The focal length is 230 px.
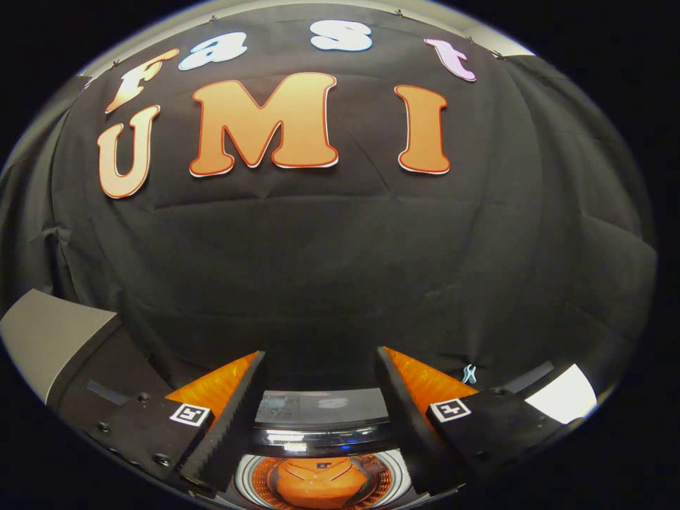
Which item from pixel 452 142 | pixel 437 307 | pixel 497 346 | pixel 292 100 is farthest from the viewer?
pixel 497 346

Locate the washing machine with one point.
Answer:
(322, 482)

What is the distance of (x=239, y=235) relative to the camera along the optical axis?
529mm

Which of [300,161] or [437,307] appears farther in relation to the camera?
[437,307]

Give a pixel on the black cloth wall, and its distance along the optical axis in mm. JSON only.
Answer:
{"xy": [322, 268], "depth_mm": 581}

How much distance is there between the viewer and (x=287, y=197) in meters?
0.518

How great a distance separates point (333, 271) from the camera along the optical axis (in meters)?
0.587

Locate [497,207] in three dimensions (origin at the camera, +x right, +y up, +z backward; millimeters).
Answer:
(515, 177, -591)

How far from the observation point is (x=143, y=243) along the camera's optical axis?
490mm

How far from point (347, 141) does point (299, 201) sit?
0.211 m

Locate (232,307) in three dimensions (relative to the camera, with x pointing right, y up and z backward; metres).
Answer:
(-0.302, -0.172, -0.581)

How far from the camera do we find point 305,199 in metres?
0.526

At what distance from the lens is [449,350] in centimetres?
77.1

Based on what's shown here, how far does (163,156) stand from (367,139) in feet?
1.813

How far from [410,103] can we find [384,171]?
0.871 ft

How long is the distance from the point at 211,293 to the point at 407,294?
22.23 inches

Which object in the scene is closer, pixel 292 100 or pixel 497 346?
pixel 292 100

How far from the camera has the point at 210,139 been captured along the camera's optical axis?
43.6 centimetres

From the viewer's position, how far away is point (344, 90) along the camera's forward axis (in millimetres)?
443
